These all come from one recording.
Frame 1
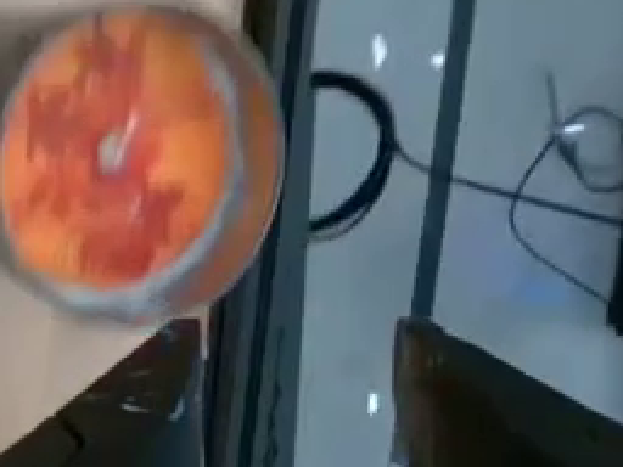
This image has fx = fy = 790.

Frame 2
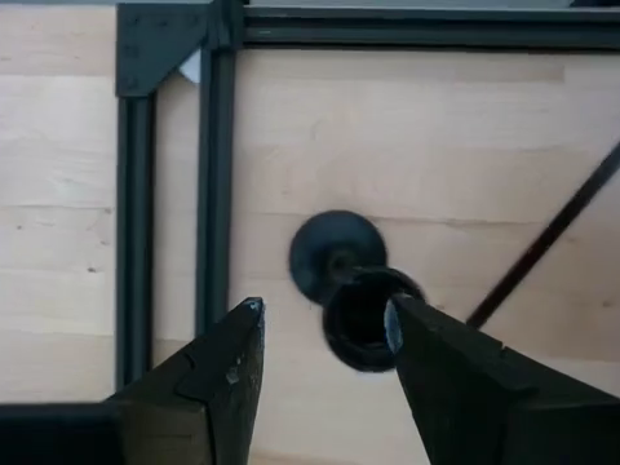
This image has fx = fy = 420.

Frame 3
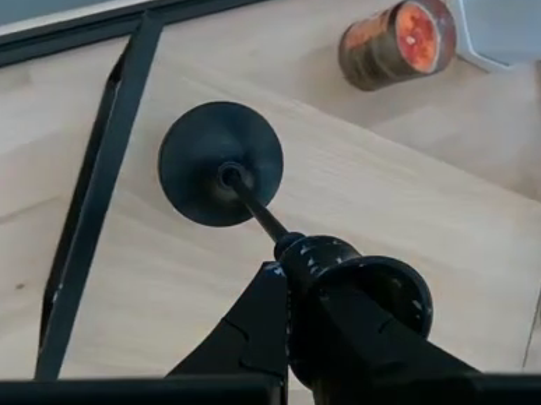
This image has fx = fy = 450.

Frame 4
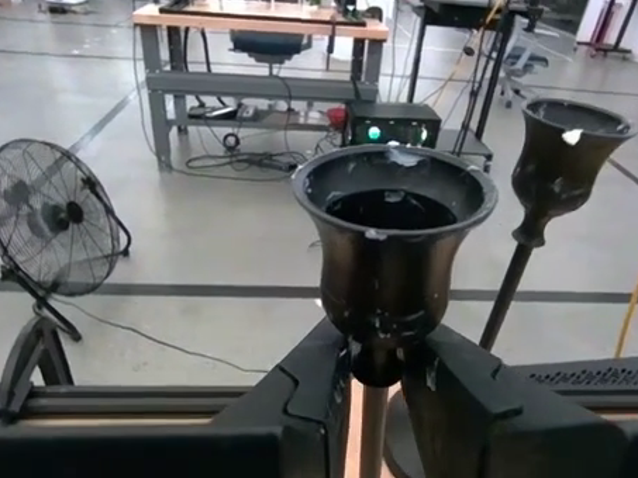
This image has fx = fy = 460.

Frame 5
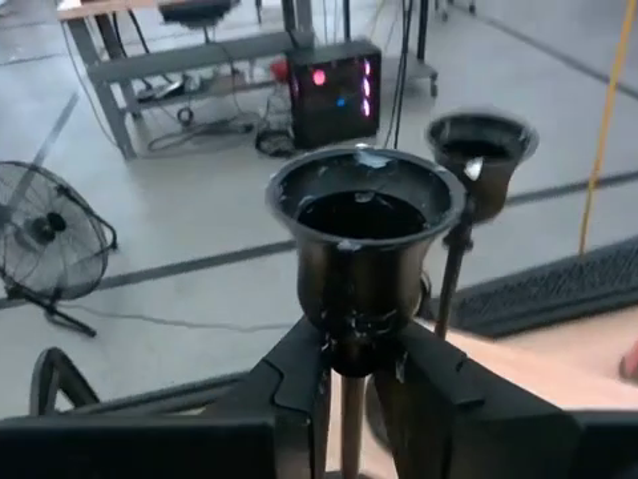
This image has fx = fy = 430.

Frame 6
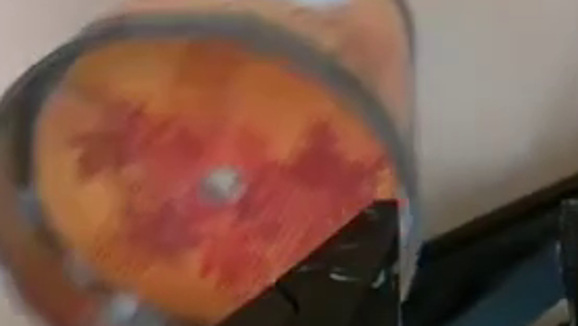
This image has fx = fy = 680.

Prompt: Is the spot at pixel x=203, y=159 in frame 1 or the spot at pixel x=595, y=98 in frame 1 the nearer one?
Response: the spot at pixel x=203, y=159 in frame 1

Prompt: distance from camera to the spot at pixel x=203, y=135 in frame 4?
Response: about 314.0 cm

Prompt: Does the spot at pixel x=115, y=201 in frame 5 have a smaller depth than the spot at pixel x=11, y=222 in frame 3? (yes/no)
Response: no

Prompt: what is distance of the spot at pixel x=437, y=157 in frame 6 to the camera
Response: about 21.0 cm

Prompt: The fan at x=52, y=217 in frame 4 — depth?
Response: about 150.6 cm

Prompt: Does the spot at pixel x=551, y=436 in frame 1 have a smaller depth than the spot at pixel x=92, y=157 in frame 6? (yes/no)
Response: yes

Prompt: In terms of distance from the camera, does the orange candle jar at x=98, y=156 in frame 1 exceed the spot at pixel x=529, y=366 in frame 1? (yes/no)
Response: no

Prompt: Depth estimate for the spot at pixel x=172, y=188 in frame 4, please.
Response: about 251.3 cm

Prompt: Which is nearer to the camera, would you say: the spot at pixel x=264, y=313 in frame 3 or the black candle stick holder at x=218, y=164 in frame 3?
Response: the spot at pixel x=264, y=313 in frame 3

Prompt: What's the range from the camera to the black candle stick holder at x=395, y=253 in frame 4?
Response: about 7.2 cm

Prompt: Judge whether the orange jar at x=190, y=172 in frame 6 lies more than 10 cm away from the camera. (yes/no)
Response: yes

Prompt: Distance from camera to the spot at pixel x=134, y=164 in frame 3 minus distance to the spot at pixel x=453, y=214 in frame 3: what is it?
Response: about -11.7 cm

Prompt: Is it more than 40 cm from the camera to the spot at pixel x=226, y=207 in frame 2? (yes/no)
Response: no

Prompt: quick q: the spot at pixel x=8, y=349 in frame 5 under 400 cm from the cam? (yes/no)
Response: yes

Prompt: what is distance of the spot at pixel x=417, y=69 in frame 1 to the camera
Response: about 161.9 cm

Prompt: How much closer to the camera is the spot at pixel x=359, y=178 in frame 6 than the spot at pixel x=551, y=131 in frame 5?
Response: 235.0 cm

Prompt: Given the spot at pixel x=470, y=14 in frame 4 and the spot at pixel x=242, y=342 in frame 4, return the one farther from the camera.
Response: the spot at pixel x=470, y=14 in frame 4

